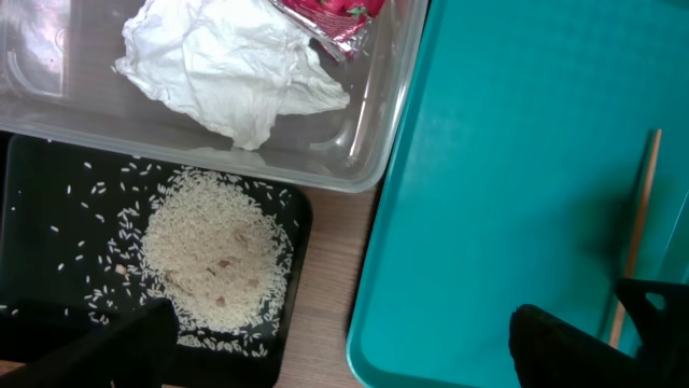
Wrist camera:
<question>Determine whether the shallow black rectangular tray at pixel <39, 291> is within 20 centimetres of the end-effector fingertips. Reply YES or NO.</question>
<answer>NO</answer>
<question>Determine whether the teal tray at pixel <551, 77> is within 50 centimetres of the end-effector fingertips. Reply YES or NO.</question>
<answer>YES</answer>
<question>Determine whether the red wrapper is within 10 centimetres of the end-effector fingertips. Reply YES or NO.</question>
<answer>NO</answer>
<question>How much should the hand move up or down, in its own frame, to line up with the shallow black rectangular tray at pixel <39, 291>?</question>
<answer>down by 14.0 centimetres</answer>
